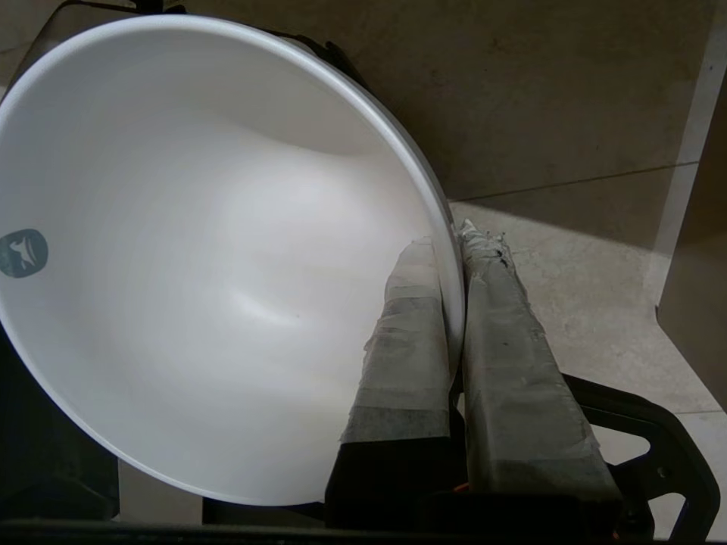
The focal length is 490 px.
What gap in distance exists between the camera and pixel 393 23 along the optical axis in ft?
1.983

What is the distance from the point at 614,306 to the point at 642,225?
11.2cm

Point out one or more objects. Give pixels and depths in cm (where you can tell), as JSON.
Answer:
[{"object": "white bowl", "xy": [182, 258]}, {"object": "small grey-blue round logo", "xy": [20, 253]}, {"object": "tiled floor", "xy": [590, 302], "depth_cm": 62.2}]

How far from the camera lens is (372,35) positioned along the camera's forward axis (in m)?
0.616

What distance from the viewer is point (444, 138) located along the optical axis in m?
0.623

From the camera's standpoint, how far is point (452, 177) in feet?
2.076

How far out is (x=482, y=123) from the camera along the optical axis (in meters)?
0.604

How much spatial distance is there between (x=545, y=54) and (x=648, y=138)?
0.159m

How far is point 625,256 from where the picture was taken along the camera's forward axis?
1.944 ft

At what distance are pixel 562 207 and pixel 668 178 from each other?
0.418 feet

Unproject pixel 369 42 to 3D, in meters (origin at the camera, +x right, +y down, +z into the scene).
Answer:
(0.009, -0.291, 0.620)

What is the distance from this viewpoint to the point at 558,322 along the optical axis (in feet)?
2.109

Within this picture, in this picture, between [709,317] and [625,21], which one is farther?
[625,21]

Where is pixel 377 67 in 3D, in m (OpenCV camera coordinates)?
(0.019, -0.262, 0.625)

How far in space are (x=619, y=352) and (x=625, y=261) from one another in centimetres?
12.7

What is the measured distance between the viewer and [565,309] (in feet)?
2.083
